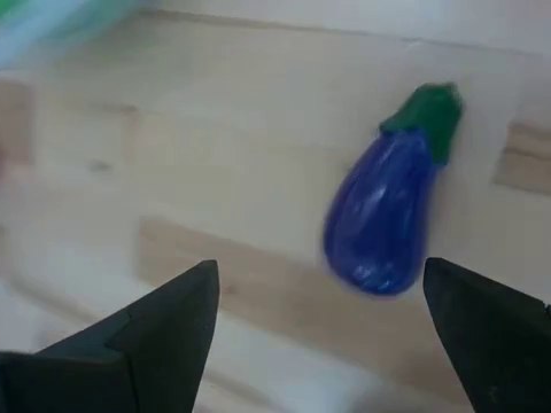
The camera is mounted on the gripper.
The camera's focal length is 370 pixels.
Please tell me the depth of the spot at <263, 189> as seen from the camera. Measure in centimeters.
Maybe 16.4 cm.

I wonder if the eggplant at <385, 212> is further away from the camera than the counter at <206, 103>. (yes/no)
No.

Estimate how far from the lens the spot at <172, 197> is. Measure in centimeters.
Around 18.3 cm.

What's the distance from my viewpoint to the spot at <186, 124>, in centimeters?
The camera is 17.2 cm from the spot at <186, 124>.

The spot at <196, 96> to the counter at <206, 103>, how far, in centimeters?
Estimated: 0.5 cm.

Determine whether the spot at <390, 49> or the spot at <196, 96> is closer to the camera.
The spot at <390, 49> is nearer.

